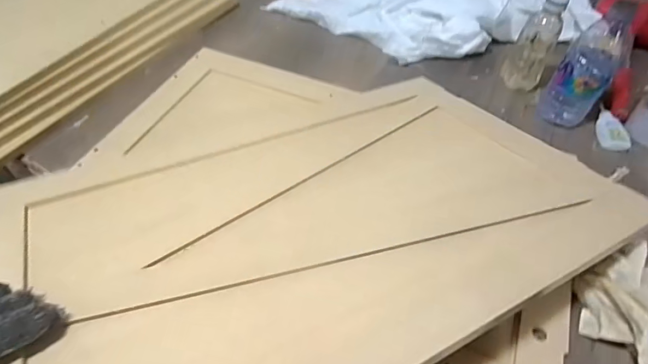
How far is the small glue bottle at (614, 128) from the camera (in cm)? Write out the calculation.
Opposite edges: (601, 109), (626, 151)
Physical size ~ 7.5 cm
Size in the image = sqrt((626 - 601)**2 + (151 - 109)**2) = 49 px
Focal length ~ 410 px
Depth = focal length * physical size / size in the image = 410 * 7.5 / 49 = 62.8 cm
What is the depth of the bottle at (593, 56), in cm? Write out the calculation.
Opposite edges: (629, 1), (554, 125)
Physical size ~ 21.1 cm
Size in the image = sqrt((629 - 554)**2 + (125 - 1)**2) = 145 px
Depth = focal length * physical size / size in the image = 410 * 21.1 / 145 = 59.7 cm
